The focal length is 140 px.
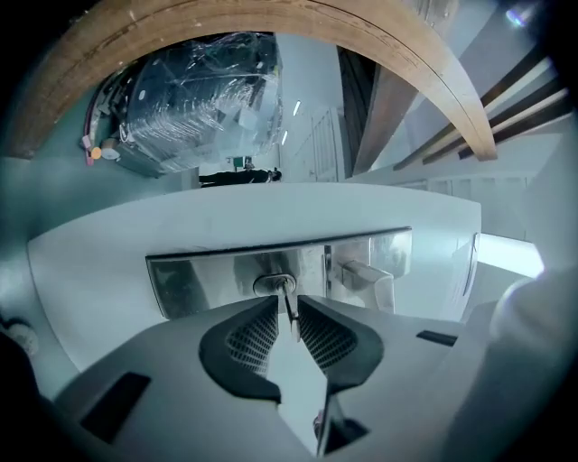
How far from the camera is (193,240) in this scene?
0.111 m

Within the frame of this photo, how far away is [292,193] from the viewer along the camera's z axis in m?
0.130

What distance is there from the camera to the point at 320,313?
0.077 metres

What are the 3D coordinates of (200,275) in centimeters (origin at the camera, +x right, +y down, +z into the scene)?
(-8.1, 4.1, 10.8)

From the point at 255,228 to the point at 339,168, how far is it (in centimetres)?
255.5

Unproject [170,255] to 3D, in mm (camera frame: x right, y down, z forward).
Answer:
(-113, 24, 105)

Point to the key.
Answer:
(290,306)

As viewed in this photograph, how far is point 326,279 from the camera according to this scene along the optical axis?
13.3 centimetres

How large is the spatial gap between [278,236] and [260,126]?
0.762 meters

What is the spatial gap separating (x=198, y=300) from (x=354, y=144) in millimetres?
2311

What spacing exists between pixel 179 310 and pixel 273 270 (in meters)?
0.110

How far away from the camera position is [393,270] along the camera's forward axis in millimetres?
156

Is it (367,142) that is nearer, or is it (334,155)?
(367,142)

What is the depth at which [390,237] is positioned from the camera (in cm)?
15.2

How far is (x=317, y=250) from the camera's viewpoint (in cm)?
12.9

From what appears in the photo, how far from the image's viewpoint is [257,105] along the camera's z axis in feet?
1.573

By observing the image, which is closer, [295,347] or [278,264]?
[278,264]

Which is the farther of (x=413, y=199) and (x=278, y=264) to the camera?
(x=413, y=199)
